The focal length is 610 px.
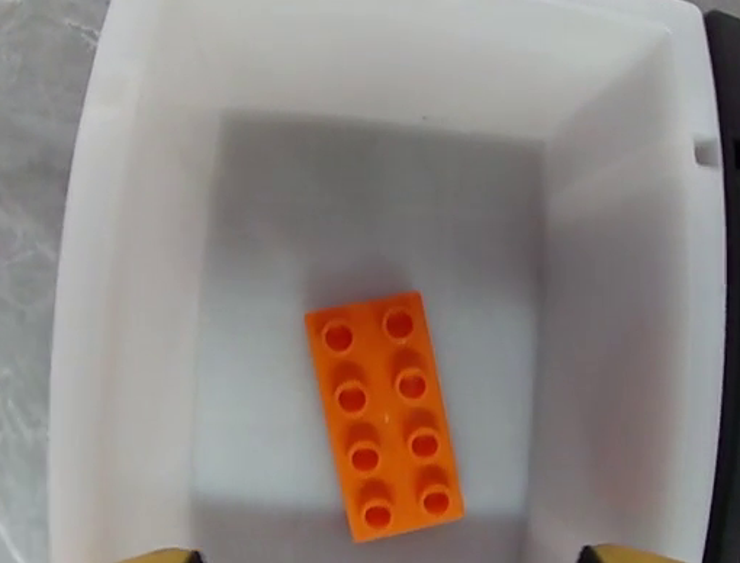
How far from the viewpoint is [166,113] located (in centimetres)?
11.2

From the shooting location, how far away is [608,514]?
12.4cm

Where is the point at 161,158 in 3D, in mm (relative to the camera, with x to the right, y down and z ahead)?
(-41, -24, 113)

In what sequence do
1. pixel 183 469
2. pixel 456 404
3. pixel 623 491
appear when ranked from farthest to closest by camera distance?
pixel 456 404
pixel 183 469
pixel 623 491

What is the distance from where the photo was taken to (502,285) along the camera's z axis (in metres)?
0.17

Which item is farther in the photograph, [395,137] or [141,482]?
[395,137]

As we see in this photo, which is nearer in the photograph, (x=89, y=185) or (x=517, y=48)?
(x=89, y=185)

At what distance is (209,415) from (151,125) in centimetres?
8.9

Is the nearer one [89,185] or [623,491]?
[89,185]

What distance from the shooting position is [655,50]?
0.11 meters

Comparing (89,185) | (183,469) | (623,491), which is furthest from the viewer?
(183,469)

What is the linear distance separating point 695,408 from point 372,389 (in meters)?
0.08

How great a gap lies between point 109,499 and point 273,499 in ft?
0.27

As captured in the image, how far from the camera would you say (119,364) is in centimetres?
9.7

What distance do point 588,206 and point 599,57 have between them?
0.04m

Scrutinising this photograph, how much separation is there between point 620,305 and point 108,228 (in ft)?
0.35

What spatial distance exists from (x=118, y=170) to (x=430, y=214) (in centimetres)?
10.1

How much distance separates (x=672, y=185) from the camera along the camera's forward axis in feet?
0.36

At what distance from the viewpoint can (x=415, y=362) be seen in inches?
6.21

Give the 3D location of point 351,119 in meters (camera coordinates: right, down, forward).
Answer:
(-0.006, -0.047, 0.172)

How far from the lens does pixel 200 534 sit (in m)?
0.16

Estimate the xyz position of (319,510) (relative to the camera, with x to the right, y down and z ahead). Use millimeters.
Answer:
(-15, 65, 165)

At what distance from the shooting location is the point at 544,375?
6.70 inches
